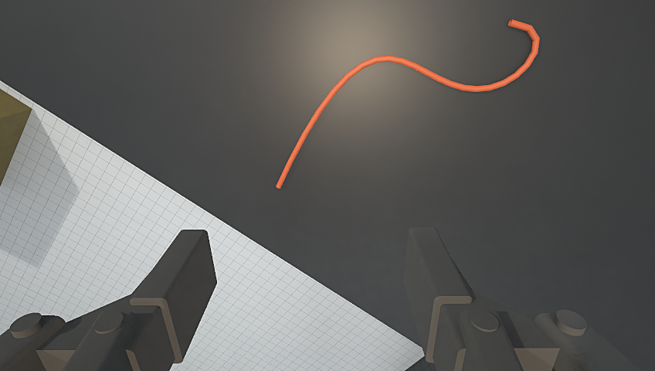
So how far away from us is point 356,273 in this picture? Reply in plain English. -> It's about 15.4 inches away.
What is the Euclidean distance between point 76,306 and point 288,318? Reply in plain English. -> Looks like 38.7 inches.
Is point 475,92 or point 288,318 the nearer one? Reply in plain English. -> That would be point 475,92.
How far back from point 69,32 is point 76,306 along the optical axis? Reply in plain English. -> 51.8 inches farther.
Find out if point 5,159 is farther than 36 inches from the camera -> yes
